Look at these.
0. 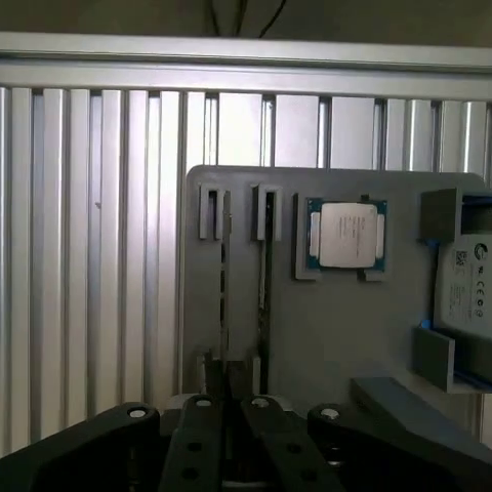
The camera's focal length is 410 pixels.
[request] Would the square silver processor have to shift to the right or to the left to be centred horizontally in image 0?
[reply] left
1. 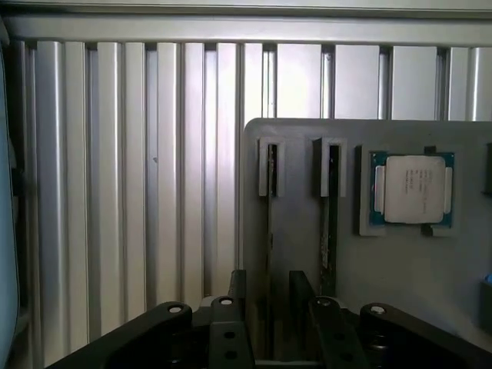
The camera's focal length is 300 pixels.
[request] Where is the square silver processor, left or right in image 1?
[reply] right
